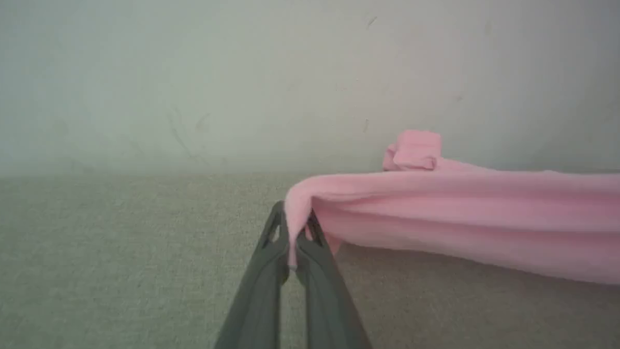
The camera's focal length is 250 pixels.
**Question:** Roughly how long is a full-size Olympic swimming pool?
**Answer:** An Olympic swimming pool is 50 metres long.

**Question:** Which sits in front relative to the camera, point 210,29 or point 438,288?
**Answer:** Point 438,288

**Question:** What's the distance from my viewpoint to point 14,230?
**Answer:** 18.5cm

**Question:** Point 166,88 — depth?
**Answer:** 30.4cm

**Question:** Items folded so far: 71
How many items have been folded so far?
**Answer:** 71 items

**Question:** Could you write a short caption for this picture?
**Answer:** A dark two-fingered gripper holds a piece of pink cloth over a grey surface.

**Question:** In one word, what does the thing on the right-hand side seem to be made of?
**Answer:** Fabric

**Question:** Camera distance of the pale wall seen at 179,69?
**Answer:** 29.1cm

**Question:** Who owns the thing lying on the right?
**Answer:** I can't tell who owns it from a photo.

